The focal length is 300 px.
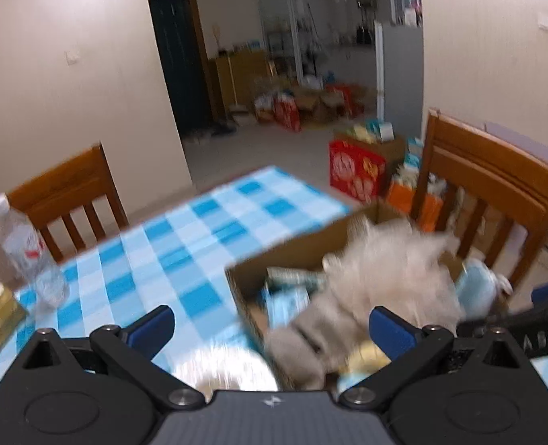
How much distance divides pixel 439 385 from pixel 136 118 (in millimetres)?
2146

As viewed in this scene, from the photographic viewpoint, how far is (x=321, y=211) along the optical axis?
570mm

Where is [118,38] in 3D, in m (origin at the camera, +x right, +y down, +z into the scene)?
(-0.998, -1.203, 1.478)

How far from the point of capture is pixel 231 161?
2.710m

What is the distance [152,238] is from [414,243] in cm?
47.7

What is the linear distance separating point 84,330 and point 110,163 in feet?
5.803

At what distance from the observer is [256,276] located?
15.17 inches

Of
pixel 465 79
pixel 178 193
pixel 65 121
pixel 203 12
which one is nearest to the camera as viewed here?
pixel 465 79

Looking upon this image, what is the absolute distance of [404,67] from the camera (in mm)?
1795

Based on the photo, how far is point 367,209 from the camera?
1.429ft

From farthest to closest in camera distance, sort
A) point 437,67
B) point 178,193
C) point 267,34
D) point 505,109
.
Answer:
1. point 267,34
2. point 178,193
3. point 437,67
4. point 505,109

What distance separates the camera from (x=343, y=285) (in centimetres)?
29.3

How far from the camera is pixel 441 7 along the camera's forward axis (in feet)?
3.735

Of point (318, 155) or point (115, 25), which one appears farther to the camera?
point (318, 155)

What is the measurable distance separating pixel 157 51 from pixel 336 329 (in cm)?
206.7

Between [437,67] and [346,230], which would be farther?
[437,67]

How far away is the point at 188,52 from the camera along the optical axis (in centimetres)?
339.3

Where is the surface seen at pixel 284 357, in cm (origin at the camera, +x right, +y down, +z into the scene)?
(1.0, 12.2, 25.3)

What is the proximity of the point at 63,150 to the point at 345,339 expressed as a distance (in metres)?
2.051

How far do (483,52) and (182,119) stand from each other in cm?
354.4

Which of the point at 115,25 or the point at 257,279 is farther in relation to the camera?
the point at 115,25

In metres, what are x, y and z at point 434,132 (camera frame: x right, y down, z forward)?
(0.396, -0.227, 0.643)

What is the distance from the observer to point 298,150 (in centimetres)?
273.6
